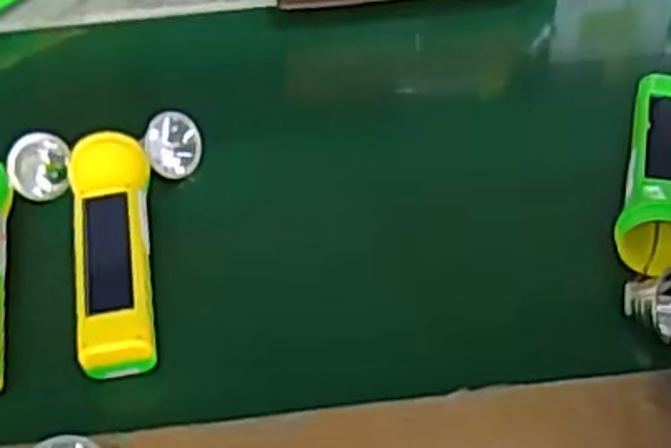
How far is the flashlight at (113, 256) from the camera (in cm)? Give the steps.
Edge pixels: (108, 130), (117, 379)
Actual size ≈ 15.4 cm
Apparent size = sqrt((117 - 108)^2 + (379 - 130)^2) = 249 px
Focal length ≈ 940 px
Depth = focal length * actual size / apparent size = 940 * 15.4 / 249 = 58.1 cm
